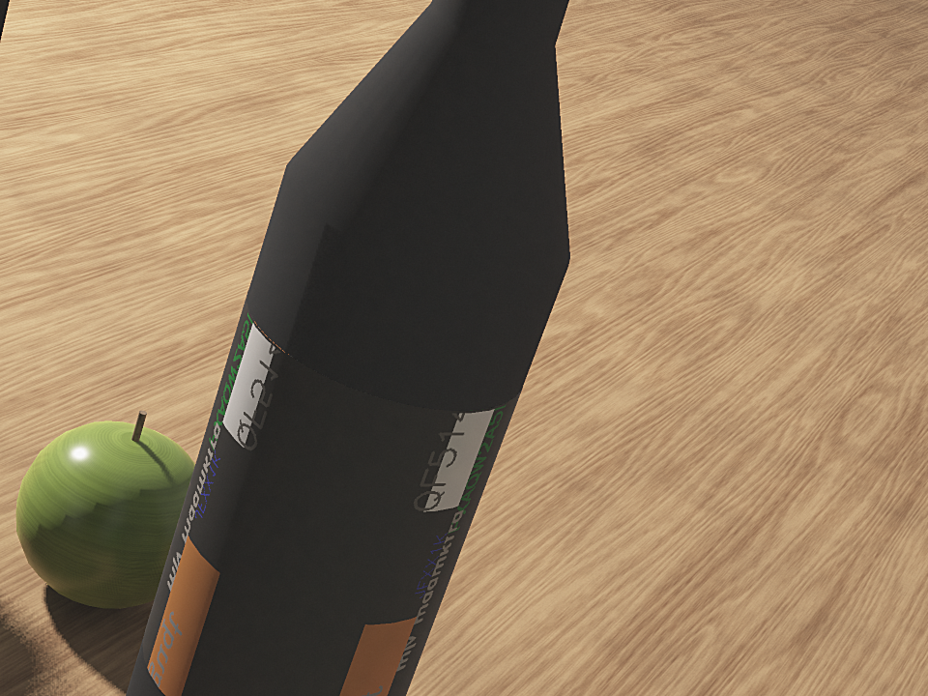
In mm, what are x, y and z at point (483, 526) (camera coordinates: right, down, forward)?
(8, 70, 722)

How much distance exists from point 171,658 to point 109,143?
1.678ft

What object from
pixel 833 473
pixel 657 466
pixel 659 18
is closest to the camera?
pixel 657 466

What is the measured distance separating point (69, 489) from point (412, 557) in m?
0.141

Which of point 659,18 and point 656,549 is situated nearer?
point 656,549

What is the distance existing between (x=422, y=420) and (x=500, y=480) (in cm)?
31.3

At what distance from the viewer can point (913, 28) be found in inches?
80.51

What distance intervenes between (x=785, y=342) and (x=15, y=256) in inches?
17.03

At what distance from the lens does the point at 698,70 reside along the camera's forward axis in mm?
1533

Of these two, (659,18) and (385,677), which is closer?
(385,677)

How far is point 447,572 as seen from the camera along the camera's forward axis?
0.492 metres

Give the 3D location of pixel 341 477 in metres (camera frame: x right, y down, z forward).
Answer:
(-0.030, 0.032, 0.456)

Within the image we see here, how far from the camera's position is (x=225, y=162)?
0.986 m

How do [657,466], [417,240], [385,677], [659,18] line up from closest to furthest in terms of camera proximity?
1. [417,240]
2. [385,677]
3. [657,466]
4. [659,18]

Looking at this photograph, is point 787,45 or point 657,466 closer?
point 657,466

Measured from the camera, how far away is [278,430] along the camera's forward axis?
0.457 meters

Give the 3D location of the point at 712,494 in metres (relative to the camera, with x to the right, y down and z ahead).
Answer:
(0.110, 0.065, 0.815)

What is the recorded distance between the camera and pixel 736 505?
81.2 cm

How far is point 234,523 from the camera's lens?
0.471 meters

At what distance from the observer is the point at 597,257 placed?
1.042 m

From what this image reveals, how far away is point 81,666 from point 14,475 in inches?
4.21

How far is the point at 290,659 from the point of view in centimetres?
47.8

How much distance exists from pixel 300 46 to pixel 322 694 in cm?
79.7
